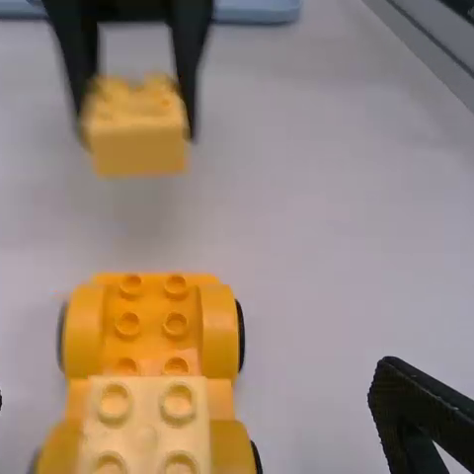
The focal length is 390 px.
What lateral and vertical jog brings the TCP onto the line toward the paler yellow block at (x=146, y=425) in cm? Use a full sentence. To point right at the paler yellow block at (x=146, y=425), I need to shift 1.0 cm to the left and 1.1 cm down.
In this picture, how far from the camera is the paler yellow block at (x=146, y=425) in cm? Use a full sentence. The estimated depth of the paler yellow block at (x=146, y=425) from the camera is 9.6 cm.
